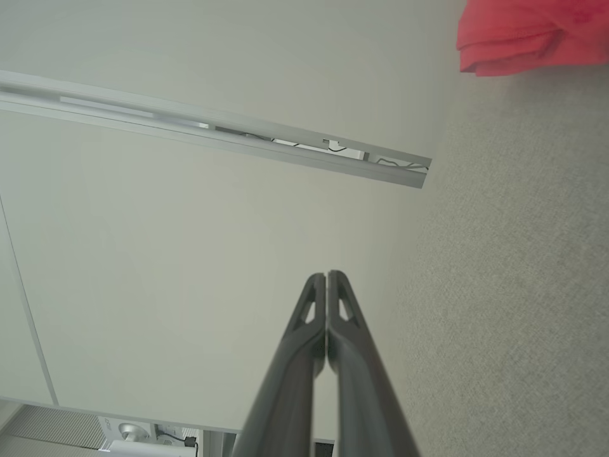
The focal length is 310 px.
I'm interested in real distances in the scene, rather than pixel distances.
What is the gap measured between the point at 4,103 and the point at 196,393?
90.3 cm

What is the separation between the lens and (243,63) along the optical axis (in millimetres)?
647

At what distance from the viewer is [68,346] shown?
953 mm

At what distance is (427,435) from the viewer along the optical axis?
0.822 ft

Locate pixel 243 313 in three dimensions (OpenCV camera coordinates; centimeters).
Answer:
(-17.1, 23.9, 87.0)

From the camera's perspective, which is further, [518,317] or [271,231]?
[271,231]

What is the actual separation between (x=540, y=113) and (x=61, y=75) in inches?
33.26

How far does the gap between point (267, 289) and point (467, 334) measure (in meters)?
0.65

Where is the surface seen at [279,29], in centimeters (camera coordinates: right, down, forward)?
(-4.6, -37.3, 61.7)

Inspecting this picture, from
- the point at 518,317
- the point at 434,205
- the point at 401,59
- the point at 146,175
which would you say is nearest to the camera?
the point at 518,317

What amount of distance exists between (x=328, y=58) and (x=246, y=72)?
16.4 cm

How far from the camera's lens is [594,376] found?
12.9 centimetres

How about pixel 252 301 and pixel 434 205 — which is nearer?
pixel 434 205

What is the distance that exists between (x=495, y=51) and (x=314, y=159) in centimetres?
52.8

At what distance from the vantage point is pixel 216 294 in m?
0.85

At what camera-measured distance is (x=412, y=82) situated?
62.8 cm

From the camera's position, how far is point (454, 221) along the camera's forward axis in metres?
0.29

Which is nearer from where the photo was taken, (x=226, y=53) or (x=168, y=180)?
(x=226, y=53)

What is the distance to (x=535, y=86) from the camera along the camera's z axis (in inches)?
8.43

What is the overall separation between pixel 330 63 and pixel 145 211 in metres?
0.54

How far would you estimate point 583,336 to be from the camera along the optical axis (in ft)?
0.45

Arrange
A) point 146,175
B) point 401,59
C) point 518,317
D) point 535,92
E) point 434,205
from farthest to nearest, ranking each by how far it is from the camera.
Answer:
point 146,175 > point 401,59 > point 434,205 > point 535,92 > point 518,317

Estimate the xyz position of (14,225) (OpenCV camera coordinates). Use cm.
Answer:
(-73.8, -0.7, 82.3)
